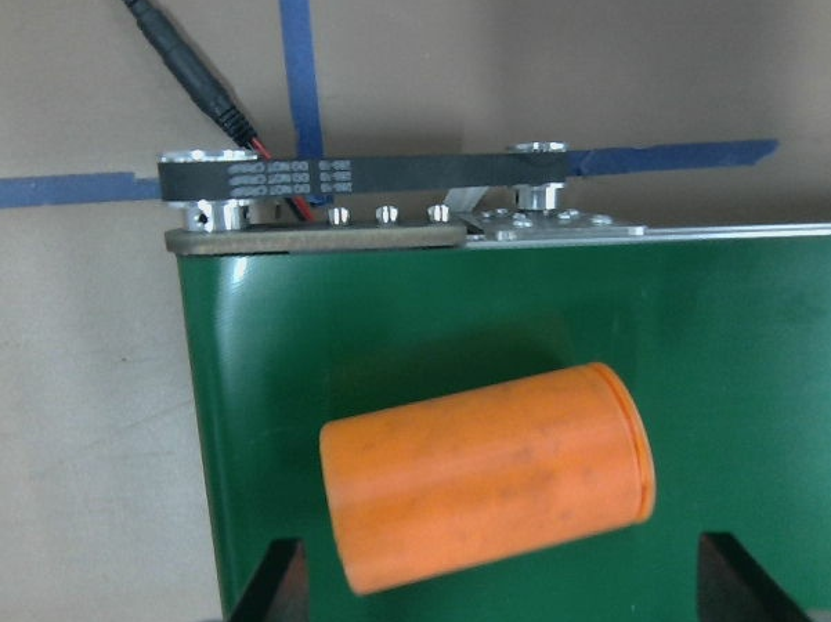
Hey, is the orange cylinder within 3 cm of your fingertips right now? Yep.
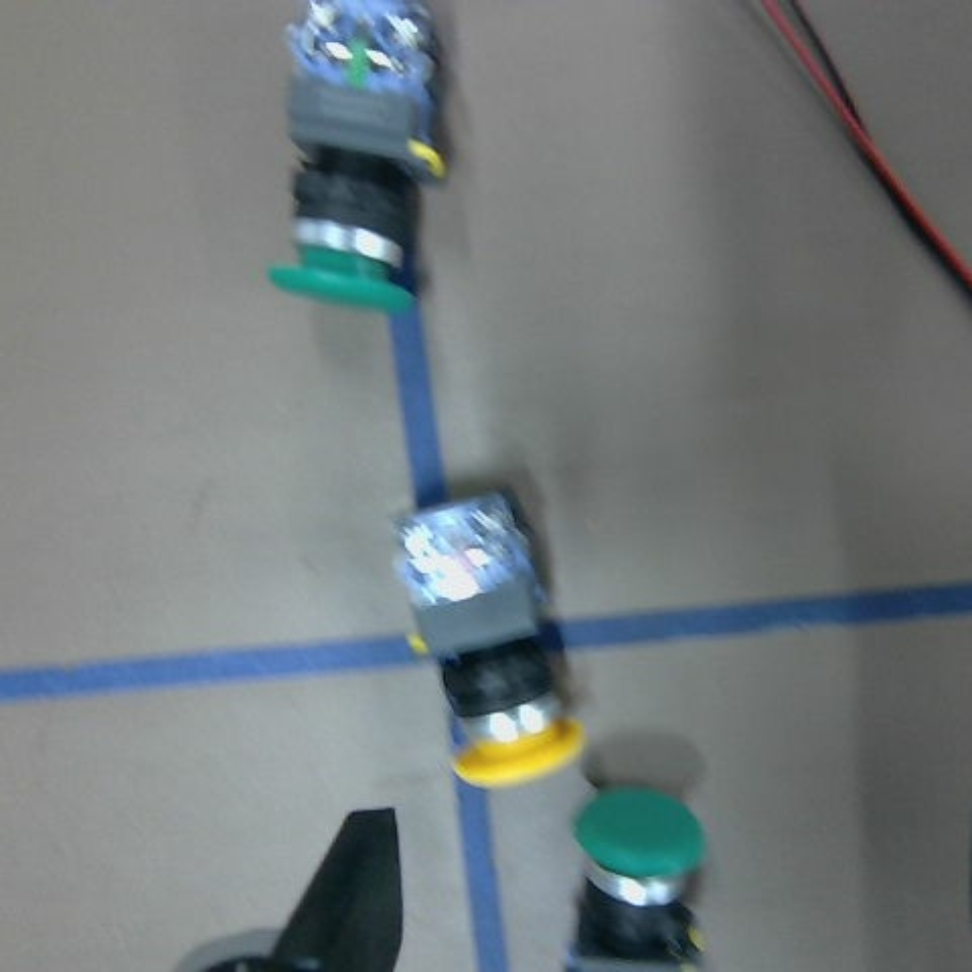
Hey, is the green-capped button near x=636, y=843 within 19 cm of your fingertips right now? Yep.
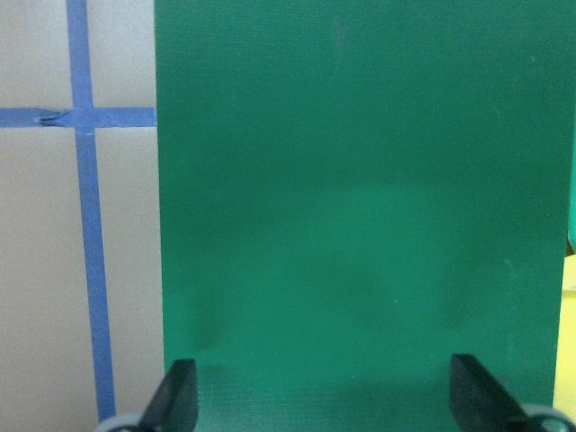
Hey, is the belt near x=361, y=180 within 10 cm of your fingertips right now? Yep.
